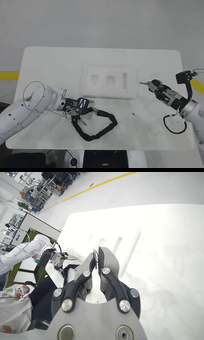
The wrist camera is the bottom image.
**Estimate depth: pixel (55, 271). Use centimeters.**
58.2 centimeters

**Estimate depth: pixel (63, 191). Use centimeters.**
360.9 centimeters

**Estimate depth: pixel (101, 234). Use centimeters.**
37.4 centimeters

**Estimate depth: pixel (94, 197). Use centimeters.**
171.2 centimeters

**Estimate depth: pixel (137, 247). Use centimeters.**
29.1 centimeters

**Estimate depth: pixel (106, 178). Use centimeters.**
171.2 centimeters

